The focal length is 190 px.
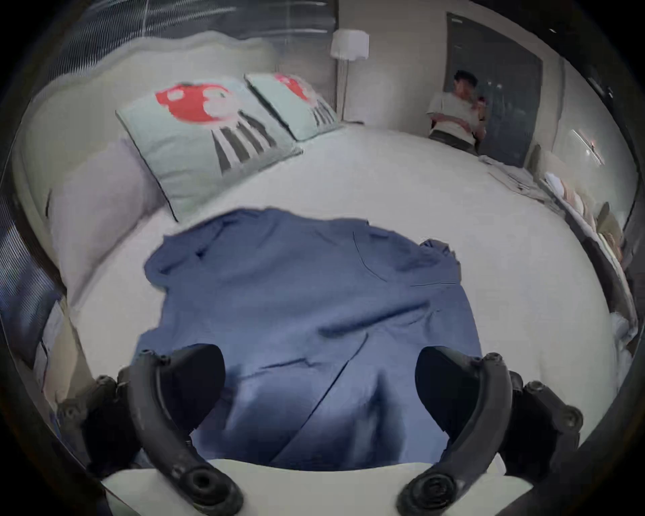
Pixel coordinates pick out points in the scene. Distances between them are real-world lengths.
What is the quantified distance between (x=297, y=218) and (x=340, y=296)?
13.9 centimetres

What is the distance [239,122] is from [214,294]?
1.259 ft

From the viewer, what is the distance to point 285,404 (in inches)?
5.04

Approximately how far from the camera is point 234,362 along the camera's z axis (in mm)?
147

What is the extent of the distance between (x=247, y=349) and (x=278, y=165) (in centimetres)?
43.6

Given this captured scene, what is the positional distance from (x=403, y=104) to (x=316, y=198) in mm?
2443

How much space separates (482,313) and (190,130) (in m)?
0.575

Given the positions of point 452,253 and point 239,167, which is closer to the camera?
point 452,253

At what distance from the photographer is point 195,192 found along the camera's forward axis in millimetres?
291

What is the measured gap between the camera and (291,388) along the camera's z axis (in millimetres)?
138

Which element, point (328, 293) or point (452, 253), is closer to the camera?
point (328, 293)

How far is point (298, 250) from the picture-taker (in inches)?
9.33

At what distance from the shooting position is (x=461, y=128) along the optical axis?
1.002 meters

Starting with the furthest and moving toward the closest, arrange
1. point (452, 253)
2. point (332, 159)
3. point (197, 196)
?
point (332, 159) > point (197, 196) > point (452, 253)

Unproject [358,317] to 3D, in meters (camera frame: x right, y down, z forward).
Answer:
(0.035, 0.059, 0.180)

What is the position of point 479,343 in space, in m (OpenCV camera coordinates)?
(0.171, 0.094, 0.149)

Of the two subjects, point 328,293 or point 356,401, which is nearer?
point 356,401

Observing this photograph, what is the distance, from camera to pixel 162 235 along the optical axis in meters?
0.264

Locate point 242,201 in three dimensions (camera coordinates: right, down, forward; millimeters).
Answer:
(-152, -105, 329)

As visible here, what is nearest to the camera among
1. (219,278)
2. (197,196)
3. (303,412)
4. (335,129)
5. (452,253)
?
(303,412)

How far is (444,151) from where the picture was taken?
27.19 inches

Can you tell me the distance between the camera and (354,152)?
0.529 meters

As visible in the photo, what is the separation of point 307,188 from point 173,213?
26.0cm
